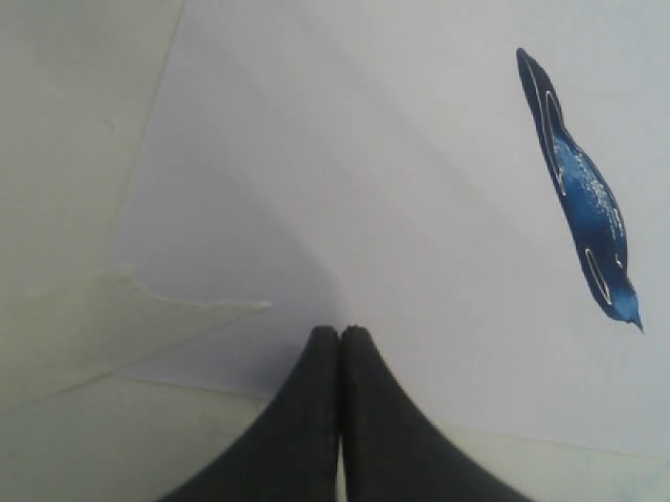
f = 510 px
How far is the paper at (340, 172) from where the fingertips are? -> 2.0 in
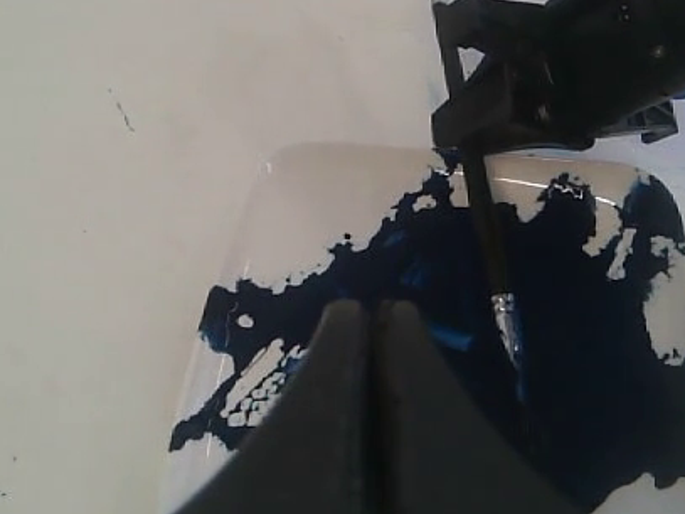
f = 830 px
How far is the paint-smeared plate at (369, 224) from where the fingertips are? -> 13.4 in
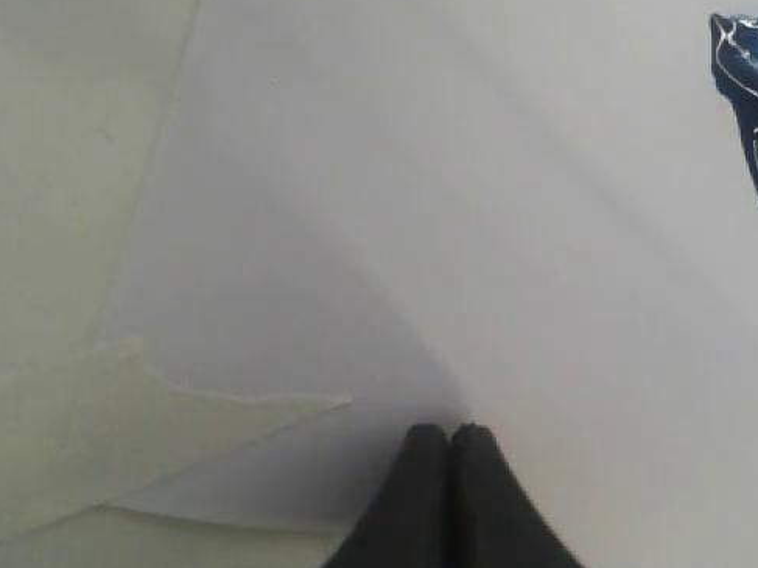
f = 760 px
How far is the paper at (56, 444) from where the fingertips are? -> 2.3 in
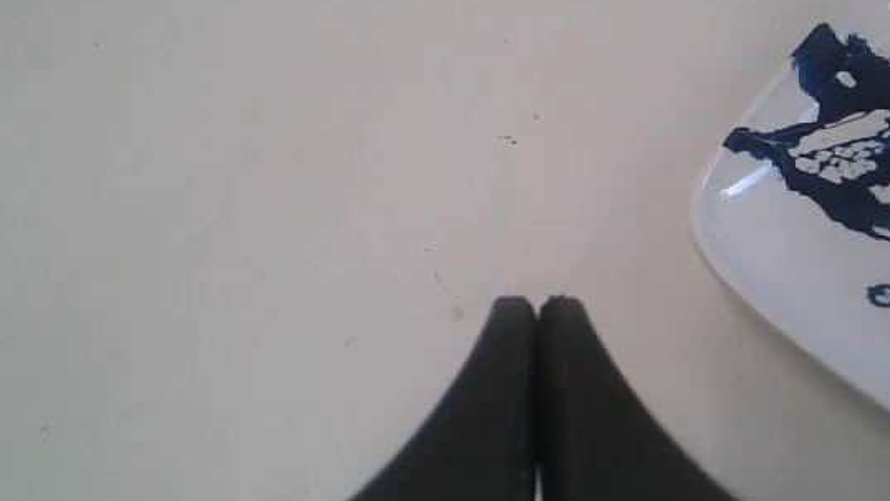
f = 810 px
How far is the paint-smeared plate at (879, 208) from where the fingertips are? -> 7.9 in
